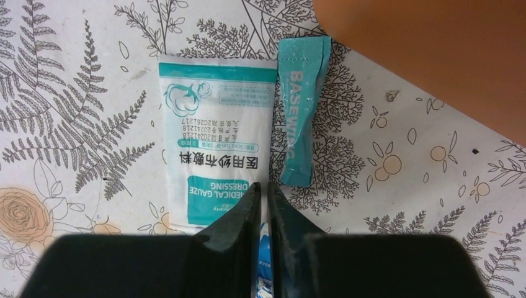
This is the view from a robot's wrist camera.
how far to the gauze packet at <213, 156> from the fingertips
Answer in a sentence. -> The separation between the fingertips and the gauze packet at <213, 156> measures 32 millimetres.
